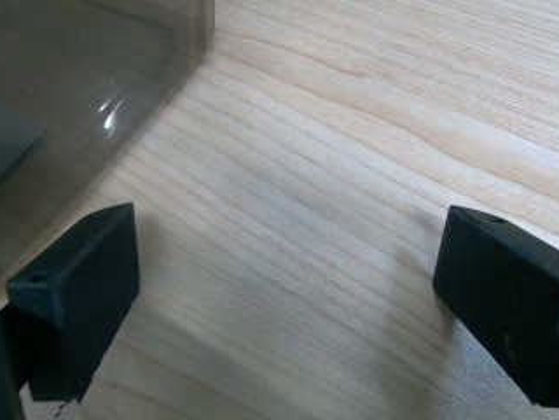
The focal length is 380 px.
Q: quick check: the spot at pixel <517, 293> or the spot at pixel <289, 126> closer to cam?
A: The spot at pixel <517, 293>.
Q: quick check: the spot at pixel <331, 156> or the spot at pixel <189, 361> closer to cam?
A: The spot at pixel <189, 361>.
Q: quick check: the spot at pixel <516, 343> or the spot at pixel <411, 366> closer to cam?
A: The spot at pixel <516, 343>.
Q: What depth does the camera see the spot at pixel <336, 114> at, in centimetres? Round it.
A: Approx. 13cm.
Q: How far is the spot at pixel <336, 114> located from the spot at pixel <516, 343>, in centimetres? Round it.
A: Approx. 8cm.
